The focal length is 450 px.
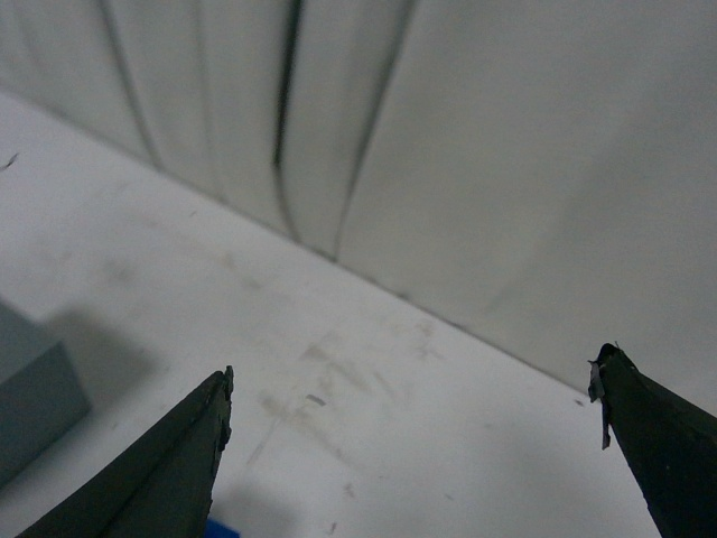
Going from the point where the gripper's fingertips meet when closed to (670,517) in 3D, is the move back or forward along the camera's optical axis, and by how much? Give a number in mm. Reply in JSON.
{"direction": "back", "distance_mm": 20}

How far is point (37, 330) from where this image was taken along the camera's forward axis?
240 mm

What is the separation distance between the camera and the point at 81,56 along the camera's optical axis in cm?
38.8

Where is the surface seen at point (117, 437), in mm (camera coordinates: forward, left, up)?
(286, 156, -106)

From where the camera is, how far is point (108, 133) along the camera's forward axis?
1.532 ft

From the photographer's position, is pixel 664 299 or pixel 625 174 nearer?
pixel 625 174

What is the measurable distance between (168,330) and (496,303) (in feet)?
0.863

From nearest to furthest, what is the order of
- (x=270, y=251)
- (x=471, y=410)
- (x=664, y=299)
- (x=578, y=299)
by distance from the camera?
(x=664, y=299), (x=578, y=299), (x=471, y=410), (x=270, y=251)

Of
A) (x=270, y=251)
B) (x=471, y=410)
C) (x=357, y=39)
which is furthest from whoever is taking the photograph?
(x=270, y=251)

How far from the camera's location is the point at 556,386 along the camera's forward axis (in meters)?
0.398

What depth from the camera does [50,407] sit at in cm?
25.8

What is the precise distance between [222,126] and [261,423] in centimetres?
23.1

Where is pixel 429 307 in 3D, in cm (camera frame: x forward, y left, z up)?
(41.3, -6.5, -3.1)

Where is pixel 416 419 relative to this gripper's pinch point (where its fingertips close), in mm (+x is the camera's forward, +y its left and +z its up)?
(245, -36, -90)

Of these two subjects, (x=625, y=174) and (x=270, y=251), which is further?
(x=270, y=251)

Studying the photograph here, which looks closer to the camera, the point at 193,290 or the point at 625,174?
the point at 625,174

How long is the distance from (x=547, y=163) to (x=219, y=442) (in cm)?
24.3

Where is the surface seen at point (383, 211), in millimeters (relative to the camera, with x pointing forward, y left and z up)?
(345, -19, 49)

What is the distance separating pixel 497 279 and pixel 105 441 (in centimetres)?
29.4

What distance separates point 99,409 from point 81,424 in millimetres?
13

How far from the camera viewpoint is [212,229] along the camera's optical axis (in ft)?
1.436

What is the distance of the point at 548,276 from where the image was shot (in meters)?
0.318

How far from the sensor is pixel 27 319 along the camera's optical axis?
24.2 centimetres

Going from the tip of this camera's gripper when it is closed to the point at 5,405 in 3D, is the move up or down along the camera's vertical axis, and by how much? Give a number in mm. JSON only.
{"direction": "down", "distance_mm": 45}

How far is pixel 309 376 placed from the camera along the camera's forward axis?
0.351 meters

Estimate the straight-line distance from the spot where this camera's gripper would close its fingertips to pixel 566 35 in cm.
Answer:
20.6

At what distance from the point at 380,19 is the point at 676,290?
0.244m
